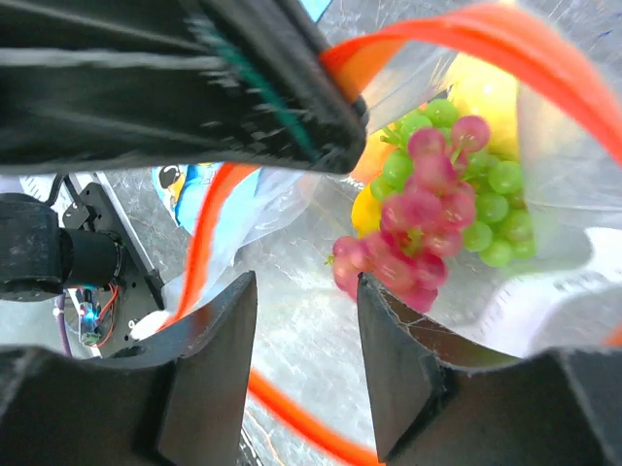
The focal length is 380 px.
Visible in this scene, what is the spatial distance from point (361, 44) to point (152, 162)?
0.046 meters

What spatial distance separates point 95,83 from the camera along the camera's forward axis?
0.062 meters

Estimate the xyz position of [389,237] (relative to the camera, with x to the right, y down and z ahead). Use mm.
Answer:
(41, 2, 199)

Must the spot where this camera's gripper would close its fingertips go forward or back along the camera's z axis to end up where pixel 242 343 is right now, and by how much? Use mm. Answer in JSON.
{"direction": "back", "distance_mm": 42}

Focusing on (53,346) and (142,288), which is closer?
(142,288)

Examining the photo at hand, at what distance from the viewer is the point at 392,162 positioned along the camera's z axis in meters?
0.218

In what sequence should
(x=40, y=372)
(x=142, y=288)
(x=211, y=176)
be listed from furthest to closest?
1. (x=142, y=288)
2. (x=211, y=176)
3. (x=40, y=372)

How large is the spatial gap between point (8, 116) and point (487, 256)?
0.217 m

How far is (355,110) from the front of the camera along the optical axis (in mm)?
75

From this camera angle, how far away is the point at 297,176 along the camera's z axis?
0.342m

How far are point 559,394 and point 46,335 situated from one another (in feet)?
1.867

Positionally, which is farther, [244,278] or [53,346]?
[53,346]

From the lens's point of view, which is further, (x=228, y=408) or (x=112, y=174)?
(x=112, y=174)

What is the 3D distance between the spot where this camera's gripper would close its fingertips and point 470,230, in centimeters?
10.5

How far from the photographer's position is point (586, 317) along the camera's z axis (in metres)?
0.245

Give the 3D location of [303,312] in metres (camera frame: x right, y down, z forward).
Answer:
(-0.006, 0.067, 0.328)

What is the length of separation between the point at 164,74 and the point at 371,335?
8.3cm

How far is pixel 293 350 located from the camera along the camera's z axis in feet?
1.076

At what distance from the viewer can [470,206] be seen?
0.179 m

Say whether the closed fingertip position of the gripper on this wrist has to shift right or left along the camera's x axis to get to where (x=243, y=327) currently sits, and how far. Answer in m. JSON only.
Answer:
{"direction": "left", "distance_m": 0.018}

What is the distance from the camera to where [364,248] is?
204 millimetres

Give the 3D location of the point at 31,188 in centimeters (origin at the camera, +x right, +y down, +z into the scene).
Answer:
(-34.8, -5.7, 46.7)

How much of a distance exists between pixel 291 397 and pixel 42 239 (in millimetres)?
252

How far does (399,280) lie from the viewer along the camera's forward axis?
0.191m

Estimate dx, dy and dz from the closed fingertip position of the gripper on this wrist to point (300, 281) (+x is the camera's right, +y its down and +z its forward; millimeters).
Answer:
(-7, 24, 183)

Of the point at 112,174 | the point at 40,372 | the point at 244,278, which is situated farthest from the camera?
the point at 112,174

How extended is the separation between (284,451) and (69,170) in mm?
319
